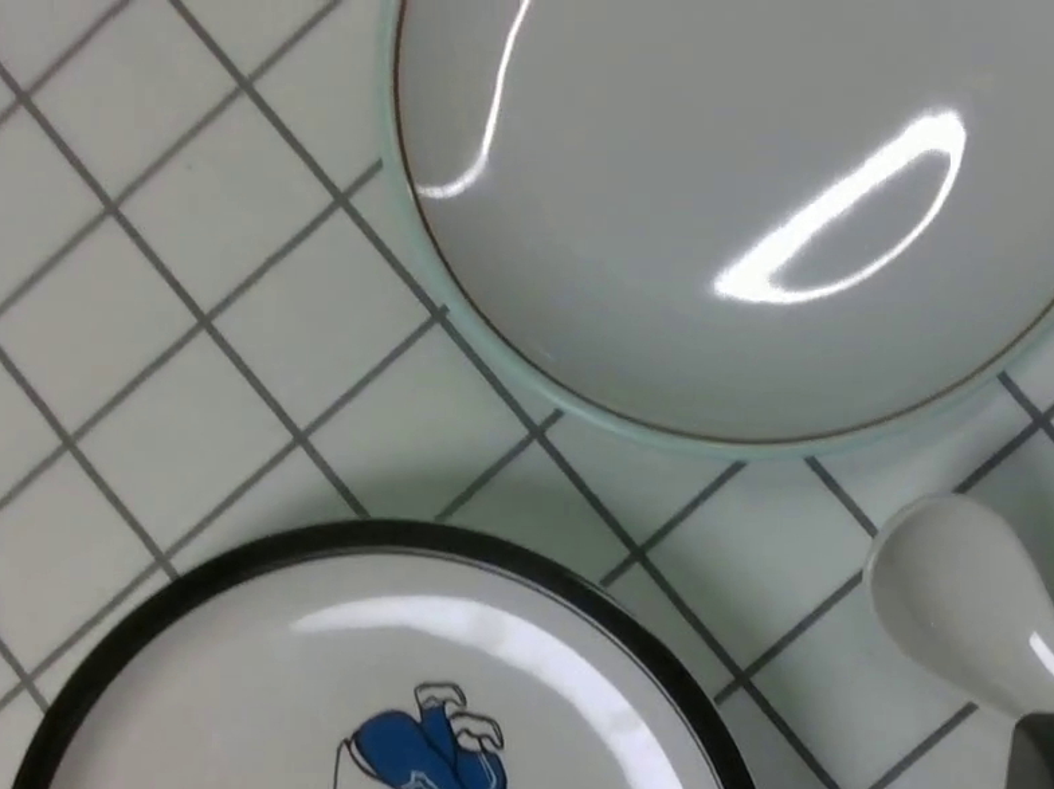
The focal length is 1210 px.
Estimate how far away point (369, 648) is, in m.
0.298
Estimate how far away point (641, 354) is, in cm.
29.1
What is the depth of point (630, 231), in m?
0.295
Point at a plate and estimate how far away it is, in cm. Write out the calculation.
Pixel: (387, 762)
Edge pixels: (31, 744), (731, 744)
Size in the image = 731 - 31 = 700 px
Real size ≈ 16.6 cm
Depth = focal length * real size / size in the image = 1210 * 16.6 / 700 = 28.7 cm
